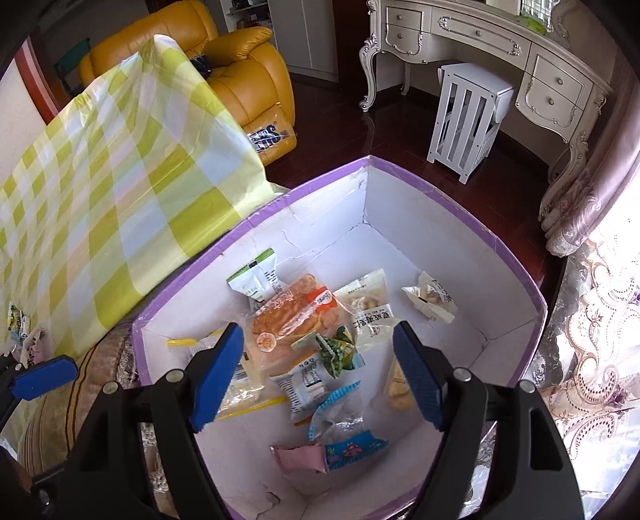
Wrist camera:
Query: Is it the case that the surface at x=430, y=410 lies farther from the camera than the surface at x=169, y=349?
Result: Nope
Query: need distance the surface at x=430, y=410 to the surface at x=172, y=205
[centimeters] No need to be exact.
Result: 25 centimeters
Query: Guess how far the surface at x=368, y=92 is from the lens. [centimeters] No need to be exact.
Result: 119 centimeters
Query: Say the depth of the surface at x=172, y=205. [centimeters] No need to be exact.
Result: 20 centimeters
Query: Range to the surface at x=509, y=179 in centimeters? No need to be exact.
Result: 95 centimeters
